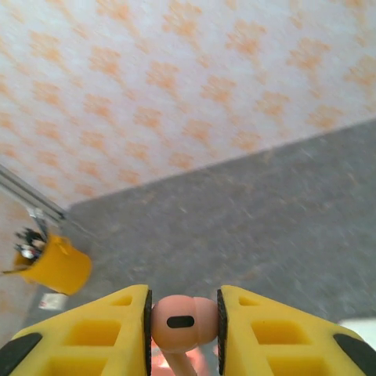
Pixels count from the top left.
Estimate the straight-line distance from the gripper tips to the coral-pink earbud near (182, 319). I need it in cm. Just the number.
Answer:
1.0
